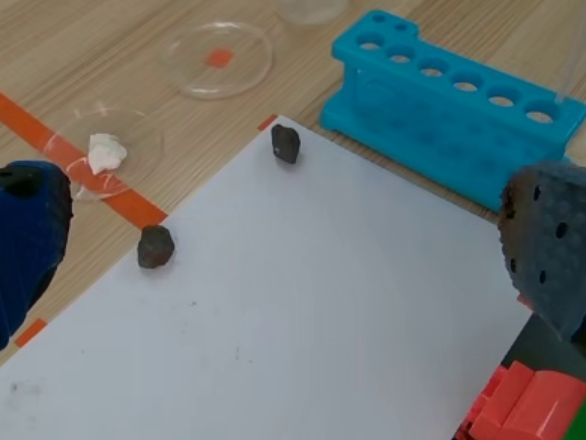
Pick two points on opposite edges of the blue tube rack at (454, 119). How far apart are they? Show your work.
True size: about 8.0 cm
Edges: (416, 171), (469, 59)
Size in the image = sqrt((469 - 416)^2 + (171 - 59)^2) = 124 px
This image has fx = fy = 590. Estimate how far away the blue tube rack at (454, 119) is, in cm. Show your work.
Depth = focal length * true size / size in the image = 590 * 8.0 / 124 = 38.1 cm
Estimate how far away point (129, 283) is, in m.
0.365
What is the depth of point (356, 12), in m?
0.517
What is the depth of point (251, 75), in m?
0.474
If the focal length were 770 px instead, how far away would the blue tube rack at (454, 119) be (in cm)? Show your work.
Depth = focal length * true size / size in the image = 770 * 8.0 / 124 = 49.7 cm
